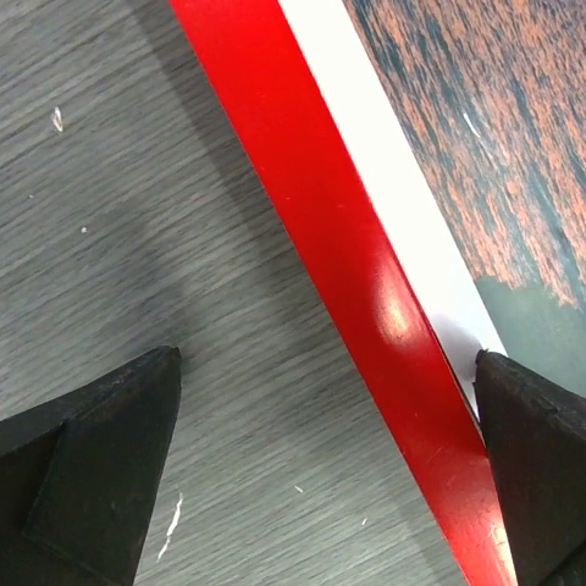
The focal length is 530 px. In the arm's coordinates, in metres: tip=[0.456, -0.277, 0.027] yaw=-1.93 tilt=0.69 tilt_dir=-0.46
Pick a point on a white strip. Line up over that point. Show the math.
White strip: pixel (412, 219)
Spot straight below the gripper: (324, 355)
Error right in the image ~ 0.023 m
Error up in the image ~ 0.039 m
Image right, in the arm's axes = (cos(yaw), sin(yaw)) = (cos(-1.93), sin(-1.93)) = (-0.352, -0.936)
Image up, in the arm's axes = (-sin(yaw), cos(yaw)) = (0.936, -0.352)
Move = error right * image right + error up * image up = 0.023 * (-0.352, -0.936) + 0.039 * (0.936, -0.352) = (0.028, -0.035) m
Target = tip + move = (0.456, -0.277) + (0.028, -0.035) = (0.484, -0.312) m
Distance to move = sqrt(0.028**2 + (-0.035)**2) = 0.045 m
Lined up before the move (within 0.02 m)? 0.045 >= 0.02, so no
